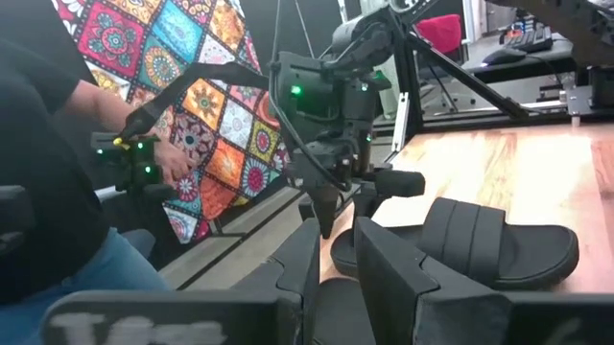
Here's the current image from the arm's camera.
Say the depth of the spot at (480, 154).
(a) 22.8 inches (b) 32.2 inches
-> a
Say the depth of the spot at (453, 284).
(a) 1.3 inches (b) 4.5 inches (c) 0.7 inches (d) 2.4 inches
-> d
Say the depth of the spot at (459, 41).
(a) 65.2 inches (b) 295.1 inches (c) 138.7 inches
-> c
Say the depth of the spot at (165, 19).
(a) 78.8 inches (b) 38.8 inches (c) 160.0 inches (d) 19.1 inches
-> a
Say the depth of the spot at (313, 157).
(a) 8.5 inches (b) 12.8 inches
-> b
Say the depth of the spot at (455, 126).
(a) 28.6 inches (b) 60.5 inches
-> a
